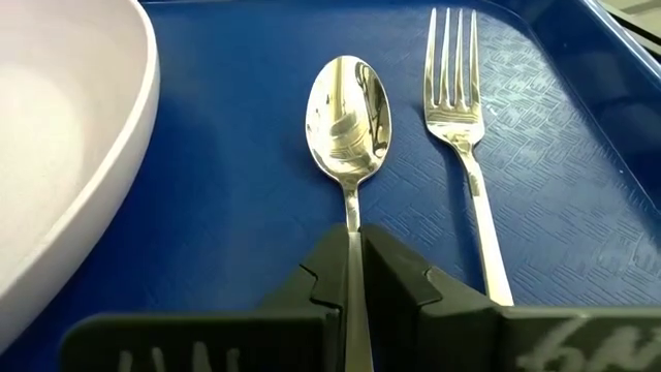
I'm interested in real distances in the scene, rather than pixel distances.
The distance separating the spot at pixel (187,199) and the spot at pixel (130,227) is roughly 2.1 centimeters.
The estimated depth of the spot at pixel (639,113) from the camera is 13.0 centimeters.
Between the spot at pixel (625,242) and the spot at pixel (203,31), the one that comes first in depth is the spot at pixel (625,242).
Relative to the camera, the spot at pixel (130,227) sits at a depth of 11.9 centimeters.
From the spot at pixel (625,242) to the spot at pixel (578,245) it is 1.6 centimeters.
